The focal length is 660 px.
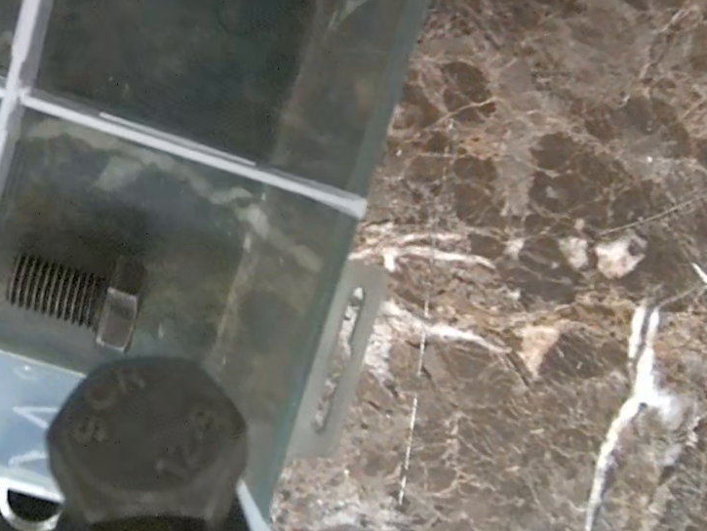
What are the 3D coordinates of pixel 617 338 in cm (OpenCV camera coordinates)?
(7.6, 1.8, 24.3)

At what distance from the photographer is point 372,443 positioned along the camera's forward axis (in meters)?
0.217

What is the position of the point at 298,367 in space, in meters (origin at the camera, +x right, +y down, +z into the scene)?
(-0.013, 0.020, 0.151)

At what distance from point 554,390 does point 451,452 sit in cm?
3.7

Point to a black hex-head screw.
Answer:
(148, 441)

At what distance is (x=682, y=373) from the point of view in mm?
255

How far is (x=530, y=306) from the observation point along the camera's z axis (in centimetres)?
22.8

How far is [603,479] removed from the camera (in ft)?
0.826

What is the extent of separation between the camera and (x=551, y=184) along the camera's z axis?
0.731 feet

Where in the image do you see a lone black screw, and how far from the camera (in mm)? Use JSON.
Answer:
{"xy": [77, 295], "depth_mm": 162}

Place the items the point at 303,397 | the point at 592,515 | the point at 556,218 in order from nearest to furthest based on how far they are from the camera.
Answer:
the point at 303,397
the point at 556,218
the point at 592,515

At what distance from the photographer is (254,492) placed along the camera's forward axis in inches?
5.92

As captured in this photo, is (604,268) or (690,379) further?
(690,379)

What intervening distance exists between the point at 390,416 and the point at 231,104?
0.100 m

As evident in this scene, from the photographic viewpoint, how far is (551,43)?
21.3cm

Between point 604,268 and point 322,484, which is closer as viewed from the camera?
point 322,484

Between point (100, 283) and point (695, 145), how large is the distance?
18.7 cm

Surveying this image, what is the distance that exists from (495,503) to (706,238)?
0.333 ft

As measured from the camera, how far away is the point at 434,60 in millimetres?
199
